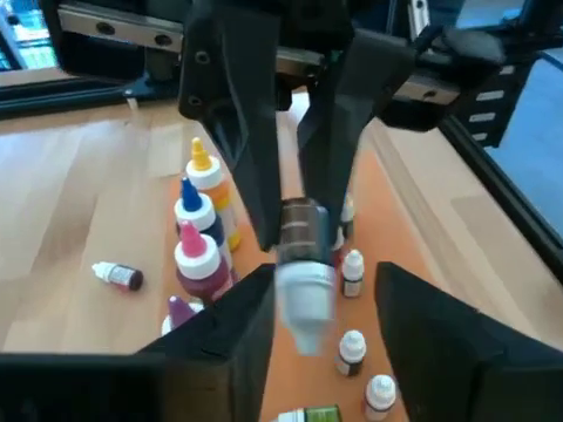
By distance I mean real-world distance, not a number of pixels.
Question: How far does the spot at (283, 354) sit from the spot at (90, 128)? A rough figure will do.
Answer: 43 centimetres

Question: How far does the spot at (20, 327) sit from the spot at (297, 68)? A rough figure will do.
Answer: 32 centimetres

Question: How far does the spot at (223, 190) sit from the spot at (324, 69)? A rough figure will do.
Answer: 17 centimetres

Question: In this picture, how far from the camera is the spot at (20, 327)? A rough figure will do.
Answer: 32 centimetres

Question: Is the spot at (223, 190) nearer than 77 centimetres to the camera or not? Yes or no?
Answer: yes

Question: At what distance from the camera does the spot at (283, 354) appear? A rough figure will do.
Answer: 29 centimetres

